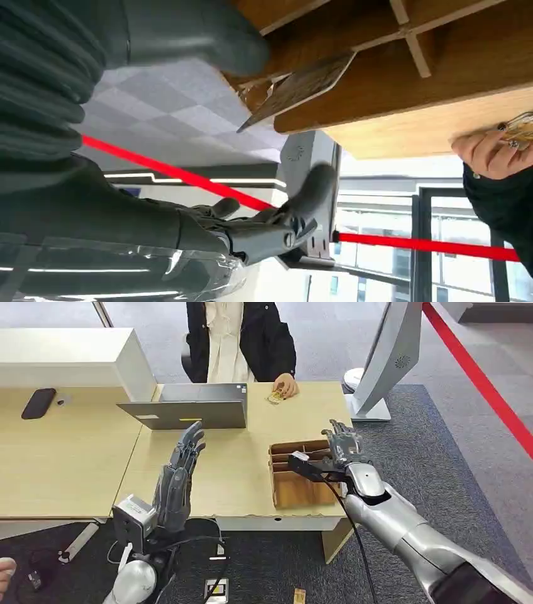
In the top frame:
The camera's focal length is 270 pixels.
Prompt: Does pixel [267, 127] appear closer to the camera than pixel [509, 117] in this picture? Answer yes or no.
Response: No.

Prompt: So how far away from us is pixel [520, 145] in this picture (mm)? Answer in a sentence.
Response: Measured from the camera, pixel [520, 145] is 379 millimetres away.

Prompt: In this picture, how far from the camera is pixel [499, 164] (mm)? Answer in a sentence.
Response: Pixel [499, 164] has a depth from the camera of 388 millimetres.

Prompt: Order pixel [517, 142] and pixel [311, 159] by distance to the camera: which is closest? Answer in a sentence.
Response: Of pixel [517, 142] and pixel [311, 159], the camera is closer to pixel [517, 142].

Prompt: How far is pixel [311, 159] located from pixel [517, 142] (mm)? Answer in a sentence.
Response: The real-world distance between pixel [311, 159] and pixel [517, 142] is approximately 944 millimetres.

